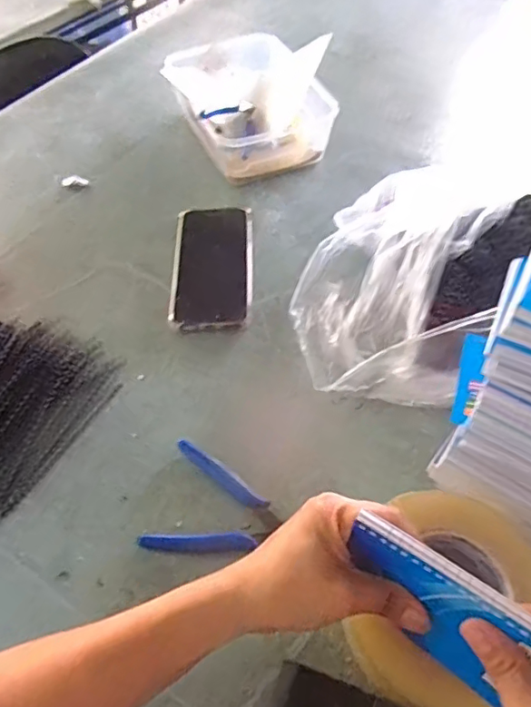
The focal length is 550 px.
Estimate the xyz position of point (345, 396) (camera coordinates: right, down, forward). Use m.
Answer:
(0.072, 0.038, 0.491)

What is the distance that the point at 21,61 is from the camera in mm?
1249

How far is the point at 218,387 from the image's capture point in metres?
0.506

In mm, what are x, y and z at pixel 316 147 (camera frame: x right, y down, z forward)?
(65, -262, 685)

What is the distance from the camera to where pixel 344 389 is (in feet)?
1.583

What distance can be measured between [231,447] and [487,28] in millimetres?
1032

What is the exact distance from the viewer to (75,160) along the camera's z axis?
73.6cm

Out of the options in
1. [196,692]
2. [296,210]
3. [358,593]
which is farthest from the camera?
[296,210]

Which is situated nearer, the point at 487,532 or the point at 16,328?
the point at 487,532

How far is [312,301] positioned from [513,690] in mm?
351

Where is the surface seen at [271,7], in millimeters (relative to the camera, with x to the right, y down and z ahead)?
(12, -655, 1015)

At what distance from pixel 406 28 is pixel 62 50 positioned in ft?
3.036

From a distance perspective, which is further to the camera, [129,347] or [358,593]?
[129,347]

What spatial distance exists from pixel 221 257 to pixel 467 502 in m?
0.346

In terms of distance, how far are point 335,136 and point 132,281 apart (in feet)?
1.120

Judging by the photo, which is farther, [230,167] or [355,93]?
[355,93]

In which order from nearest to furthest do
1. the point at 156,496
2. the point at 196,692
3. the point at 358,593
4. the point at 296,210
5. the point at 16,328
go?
the point at 358,593, the point at 196,692, the point at 156,496, the point at 16,328, the point at 296,210

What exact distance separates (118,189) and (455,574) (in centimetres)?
59.0

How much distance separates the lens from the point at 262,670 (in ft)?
1.202

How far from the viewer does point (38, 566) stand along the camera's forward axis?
1.371 feet

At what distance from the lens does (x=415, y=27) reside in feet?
3.312

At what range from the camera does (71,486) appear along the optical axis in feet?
1.456

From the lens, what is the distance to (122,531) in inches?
16.81
